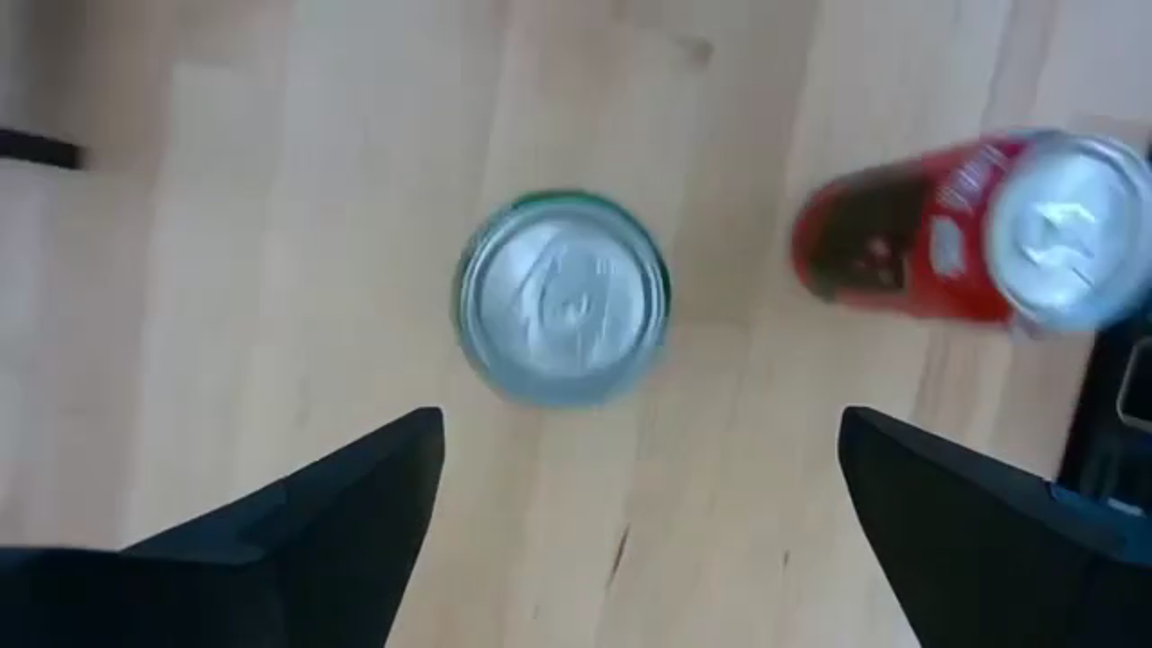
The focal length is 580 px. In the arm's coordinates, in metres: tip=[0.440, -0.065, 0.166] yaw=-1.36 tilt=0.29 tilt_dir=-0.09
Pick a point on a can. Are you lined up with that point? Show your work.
Can: at (990, 233)
Spot straight below the gripper: (571, 344)
Offset right in the picture ≈ 0.114 m
Offset up in the picture ≈ 0.043 m
Picture right, in the arm's axes = (cos(yaw), sin(yaw)) = (cos(-1.36), sin(-1.36)) = (0.209, -0.978)
Picture up, in the arm's axes = (-sin(yaw), cos(yaw)) = (0.978, 0.209)
Move = offset right * picture right + offset up * picture up = 0.114 * (0.209, -0.978) + 0.043 * (0.978, 0.209) = (0.066, -0.103) m
Target = tip + move = (0.440, -0.065) + (0.066, -0.103) = (0.506, -0.168) m
Length of the move = sqrt(0.066^2 + (-0.103)^2) = 0.122 m
Lined up (within 0.02 m)? 0.122 >= 0.02, so no
